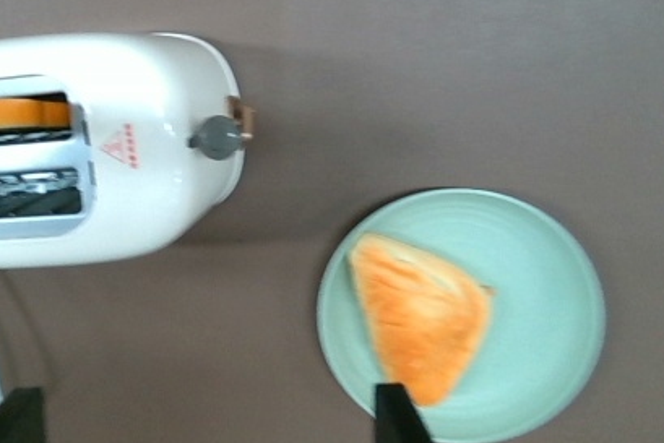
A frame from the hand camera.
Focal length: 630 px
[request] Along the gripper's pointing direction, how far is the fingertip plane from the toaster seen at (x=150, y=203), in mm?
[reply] 185 millimetres forward.
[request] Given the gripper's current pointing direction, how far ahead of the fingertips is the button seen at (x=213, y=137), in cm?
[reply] About 19.3 centimetres, forward only.
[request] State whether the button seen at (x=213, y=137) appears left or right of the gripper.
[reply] That's left.
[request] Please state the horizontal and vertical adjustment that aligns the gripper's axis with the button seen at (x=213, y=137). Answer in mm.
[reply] You'd move 13 millimetres left and 48 millimetres up.
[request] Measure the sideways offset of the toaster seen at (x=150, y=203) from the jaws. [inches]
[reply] Approximately 1.9 inches left.
